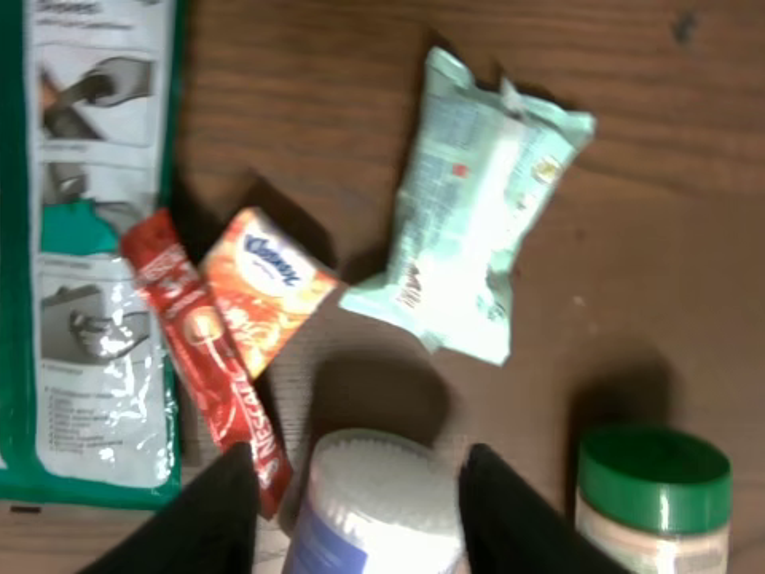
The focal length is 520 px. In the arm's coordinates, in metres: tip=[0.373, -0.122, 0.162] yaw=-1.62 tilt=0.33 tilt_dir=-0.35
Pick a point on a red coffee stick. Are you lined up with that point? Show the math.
Red coffee stick: pixel (171, 287)
Spot straight below the gripper: (318, 306)
Offset right in the picture ≈ -0.061 m
Offset up in the picture ≈ 0.017 m
Picture right, in the arm's axes = (cos(yaw), sin(yaw)) = (cos(-1.62), sin(-1.62)) = (-0.049, -0.999)
Picture up, in the arm's axes = (-sin(yaw), cos(yaw)) = (0.999, -0.049)
Move = offset right · picture right + offset up · picture up = -0.061 · (-0.049, -0.999) + 0.017 · (0.999, -0.049) = (0.020, 0.060) m
Goal = tip + move = (0.373, -0.122) + (0.020, 0.060) = (0.393, -0.062) m
Length of the move = √(0.020² + 0.060²) = 0.063 m
Lined up (within 0.02 m)? 0.063 ≥ 0.02, so no
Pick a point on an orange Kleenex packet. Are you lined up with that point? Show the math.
Orange Kleenex packet: pixel (271, 284)
Spot straight below the gripper: (318, 306)
Offset right in the picture ≈ -0.022 m
Offset up in the picture ≈ 0.016 m
Picture right, in the arm's axes = (cos(yaw), sin(yaw)) = (cos(-1.62), sin(-1.62)) = (-0.049, -0.999)
Picture up, in the arm's axes = (-sin(yaw), cos(yaw)) = (0.999, -0.049)
Move = offset right · picture right + offset up · picture up = -0.022 · (-0.049, -0.999) + 0.016 · (0.999, -0.049) = (0.017, 0.021) m
Goal = tip + move = (0.373, -0.122) + (0.017, 0.021) = (0.390, -0.101) m
Length of the move = √(0.017² + 0.021²) = 0.027 m
Lined up (within 0.02 m)? 0.027 ≥ 0.02, so no
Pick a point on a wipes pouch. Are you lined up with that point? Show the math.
Wipes pouch: pixel (501, 141)
Spot straight below the gripper: (318, 306)
Offset right in the picture ≈ 0.078 m
Offset up in the picture ≈ 0.078 m
Picture right, in the arm's axes = (cos(yaw), sin(yaw)) = (cos(-1.62), sin(-1.62)) = (-0.049, -0.999)
Picture up, in the arm's axes = (-sin(yaw), cos(yaw)) = (0.999, -0.049)
Move = offset right · picture right + offset up · picture up = 0.078 · (-0.049, -0.999) + 0.078 · (0.999, -0.049) = (0.074, -0.082) m
Goal = tip + move = (0.373, -0.122) + (0.074, -0.082) = (0.447, -0.204) m
Length of the move = √(0.074² + (-0.082)²) = 0.110 m
Lined up (within 0.02 m)? 0.110 ≥ 0.02, so no
